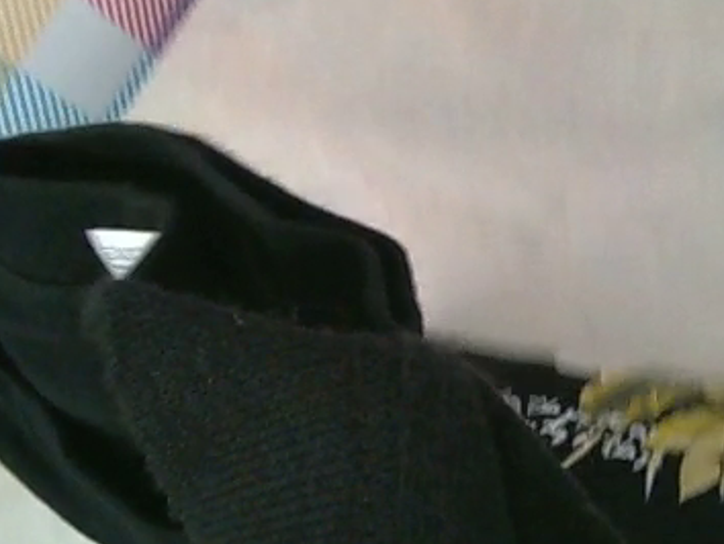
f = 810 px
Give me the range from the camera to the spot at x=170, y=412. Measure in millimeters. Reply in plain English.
About 66 mm.
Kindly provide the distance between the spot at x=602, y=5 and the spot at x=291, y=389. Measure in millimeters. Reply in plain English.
Best guess: 423 mm.
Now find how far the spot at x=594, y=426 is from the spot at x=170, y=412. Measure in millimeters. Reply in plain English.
That's roughly 257 mm.
